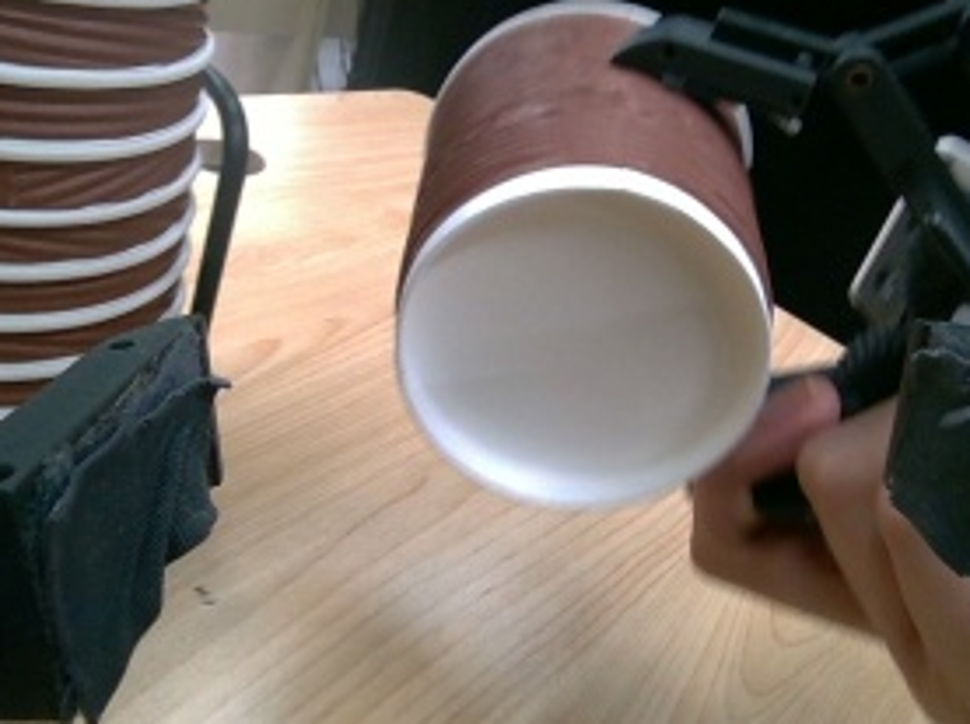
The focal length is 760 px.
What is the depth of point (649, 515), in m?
0.30
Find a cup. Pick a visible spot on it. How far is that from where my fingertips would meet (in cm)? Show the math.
Where the fingertips would meet: pixel (541, 390), depth ≈ 11.4 cm
Cup: pixel (583, 334), depth ≈ 13.0 cm
Forward = object depth - fingertip depth = 13.0 - 11.4 = 1.6 cm
Right of the fingertips ≈ 0.9 cm
Down from the fingertips ≈ -0.8 cm
Total distance = sqrt(forward^2 + right^2 + down^2) = sqrt(1.6^2 + 0.9^2 + (-0.8)^2) = 2.0 cm
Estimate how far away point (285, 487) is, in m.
0.26
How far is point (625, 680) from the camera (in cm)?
23.7
